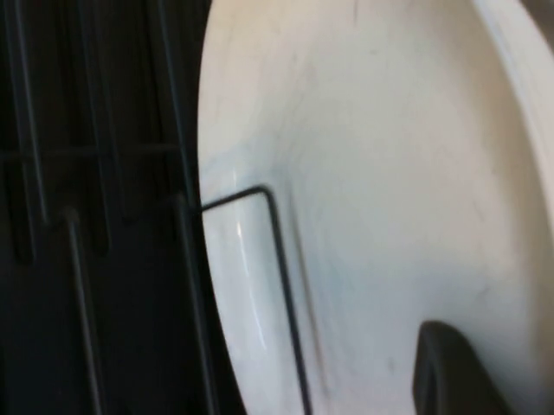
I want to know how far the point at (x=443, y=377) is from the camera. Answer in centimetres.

I'd estimate 9 cm.

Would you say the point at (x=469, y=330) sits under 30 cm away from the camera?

yes

